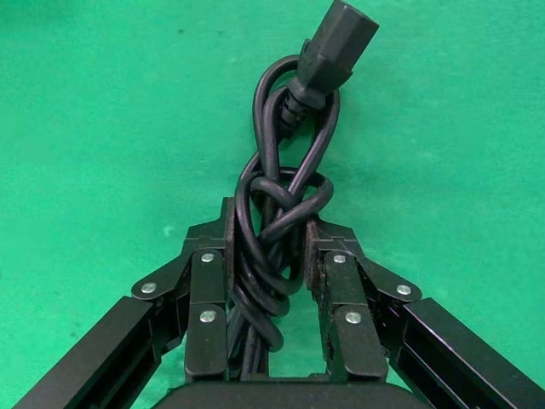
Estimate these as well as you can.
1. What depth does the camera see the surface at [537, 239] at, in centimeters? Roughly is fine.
17
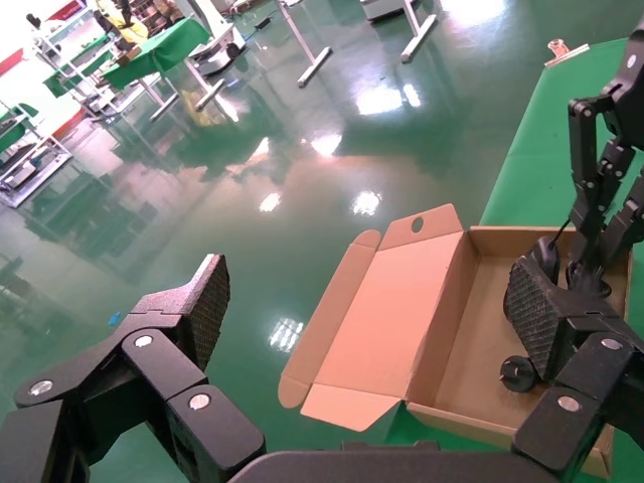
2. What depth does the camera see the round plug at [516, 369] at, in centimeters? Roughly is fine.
43
